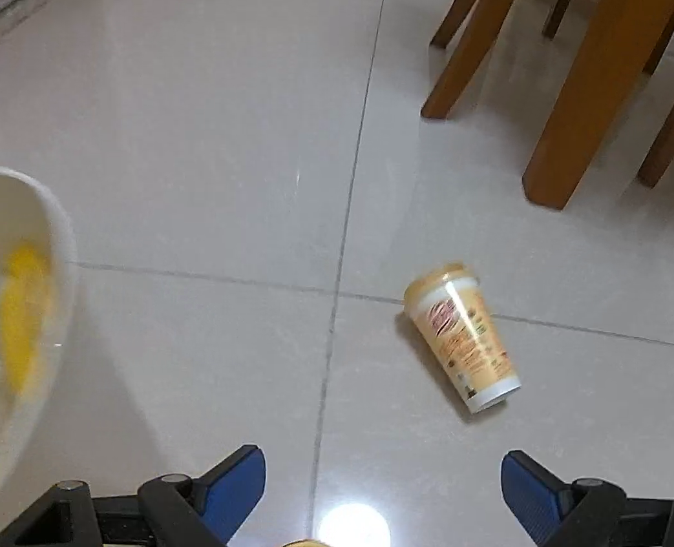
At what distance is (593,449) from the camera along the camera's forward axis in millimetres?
443

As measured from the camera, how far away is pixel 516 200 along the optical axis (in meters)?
0.691

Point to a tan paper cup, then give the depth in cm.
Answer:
(463, 339), 44.0 cm

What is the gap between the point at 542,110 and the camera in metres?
0.905

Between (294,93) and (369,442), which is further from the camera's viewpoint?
(294,93)

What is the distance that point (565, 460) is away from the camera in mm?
433

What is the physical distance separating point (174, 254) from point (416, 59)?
0.701 meters

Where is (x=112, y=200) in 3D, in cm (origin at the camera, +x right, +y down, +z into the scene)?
(-31.1, -11.1, 60.4)

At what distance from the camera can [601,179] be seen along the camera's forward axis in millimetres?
765

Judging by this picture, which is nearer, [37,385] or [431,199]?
[37,385]

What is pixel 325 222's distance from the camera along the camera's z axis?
61.0 cm

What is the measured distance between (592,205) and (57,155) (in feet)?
2.877

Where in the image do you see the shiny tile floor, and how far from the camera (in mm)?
[208,161], 665 mm

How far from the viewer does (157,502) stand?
0.263 feet

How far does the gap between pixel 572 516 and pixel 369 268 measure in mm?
501

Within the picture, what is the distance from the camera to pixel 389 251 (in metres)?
0.591

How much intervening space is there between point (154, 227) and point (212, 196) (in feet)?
0.293

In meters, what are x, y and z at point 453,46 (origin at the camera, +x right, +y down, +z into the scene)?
(0.261, -0.560, 1.033)

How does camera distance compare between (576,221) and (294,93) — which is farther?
(294,93)
